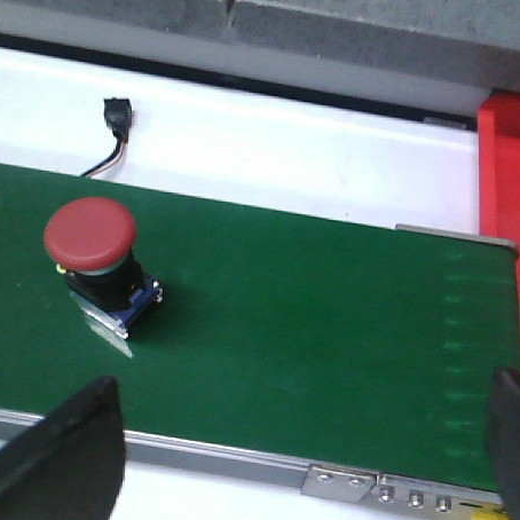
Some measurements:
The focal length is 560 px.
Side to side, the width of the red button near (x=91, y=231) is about 0.038 metres.
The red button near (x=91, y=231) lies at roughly 0.247 metres from the camera.
